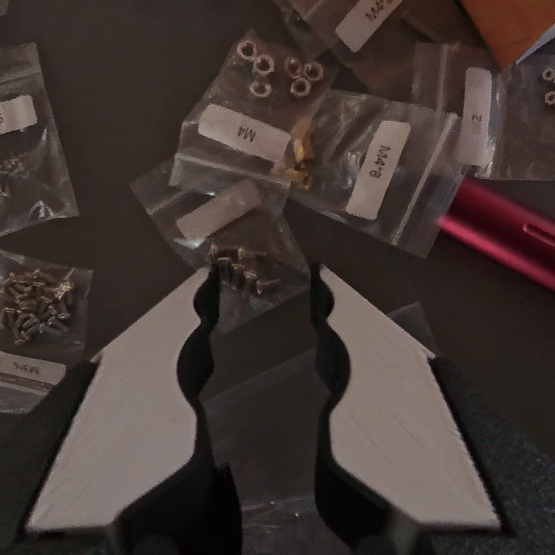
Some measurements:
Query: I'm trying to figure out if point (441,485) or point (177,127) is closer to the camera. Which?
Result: point (441,485)
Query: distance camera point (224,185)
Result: 0.153 meters
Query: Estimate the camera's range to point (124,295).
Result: 0.158 meters
